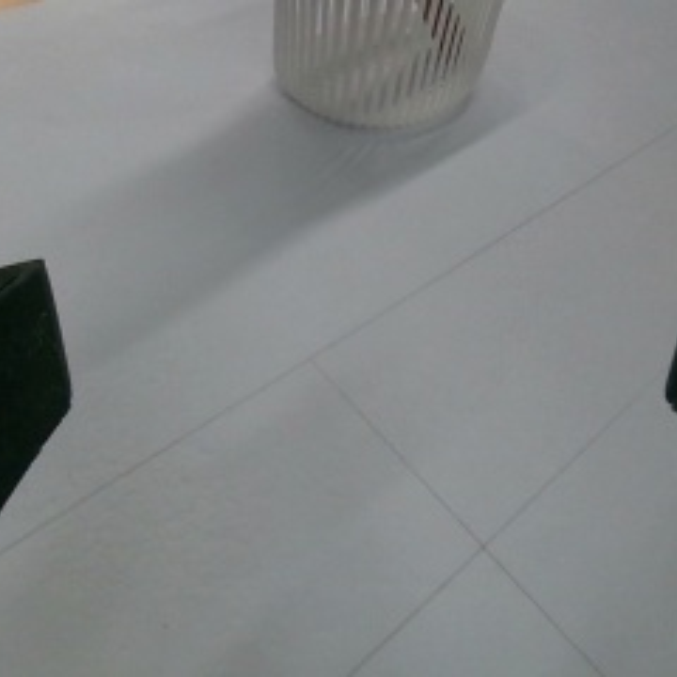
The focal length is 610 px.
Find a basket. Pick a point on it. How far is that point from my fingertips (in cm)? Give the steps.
Where the fingertips would meet: pixel (354, 312), depth ≈ 10.8 cm
Basket: pixel (385, 57), depth ≈ 29.3 cm
Forward = object depth - fingertip depth = 29.3 - 10.8 = 18.5 cm
Right of the fingertips ≈ 2.3 cm
Down from the fingertips ≈ -13.0 cm
Total distance = sqrt(forward^2 + right^2 + down^2) = sqrt(18.5^2 + 2.3^2 + (-13.0)^2) = 22.7 cm
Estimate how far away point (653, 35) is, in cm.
42.6
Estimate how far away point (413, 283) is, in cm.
27.0
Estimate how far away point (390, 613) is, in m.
0.189
